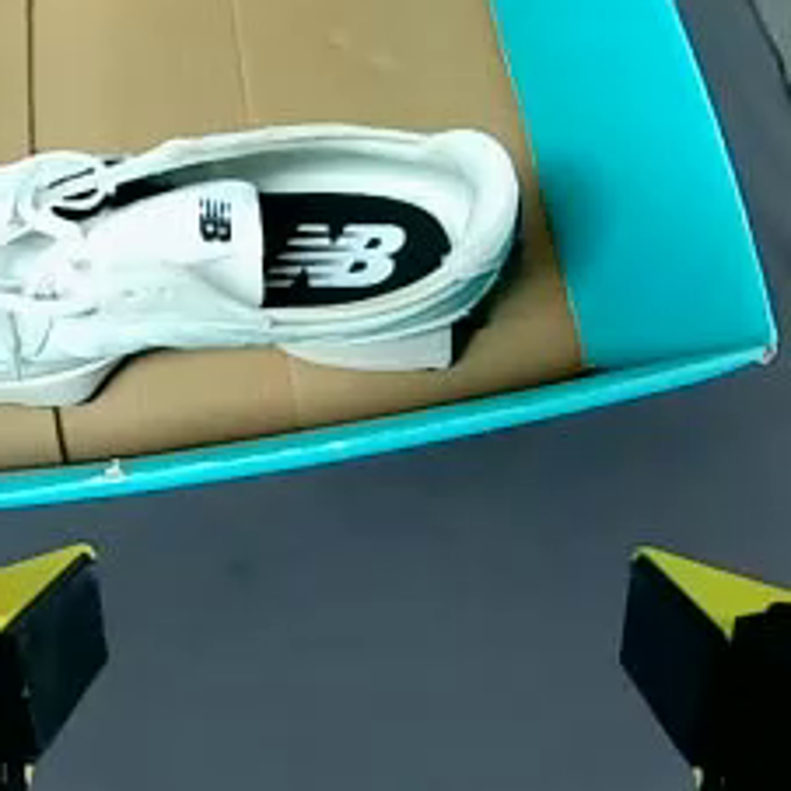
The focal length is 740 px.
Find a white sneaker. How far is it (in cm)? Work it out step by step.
Position in the image: (194, 257)
Edges: (172, 141), (193, 350)
Size in pixels = sqrt((193 - 172)**2 + (350 - 141)**2) = 210 px
Physical size ~ 7.7 cm
Depth = focal length * physical size / size in pixels = 740 * 7.7 / 210 = 27.1 cm
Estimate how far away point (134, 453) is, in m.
0.319
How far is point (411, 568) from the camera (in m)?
0.329
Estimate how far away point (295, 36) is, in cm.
36.8
